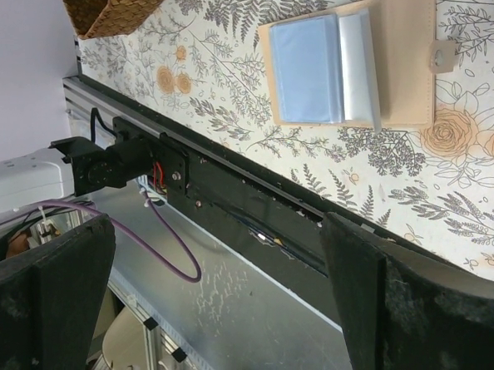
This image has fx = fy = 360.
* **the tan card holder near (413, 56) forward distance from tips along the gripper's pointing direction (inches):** 6.4
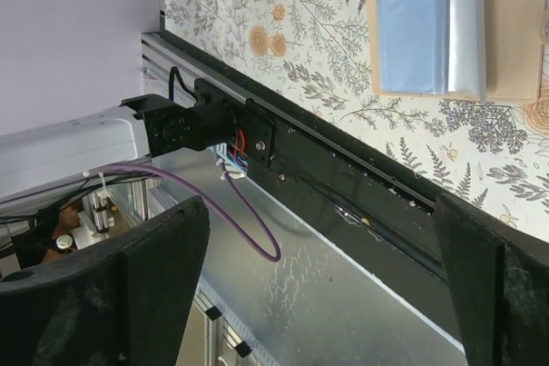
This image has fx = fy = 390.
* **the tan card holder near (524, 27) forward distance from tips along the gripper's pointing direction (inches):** 7.1
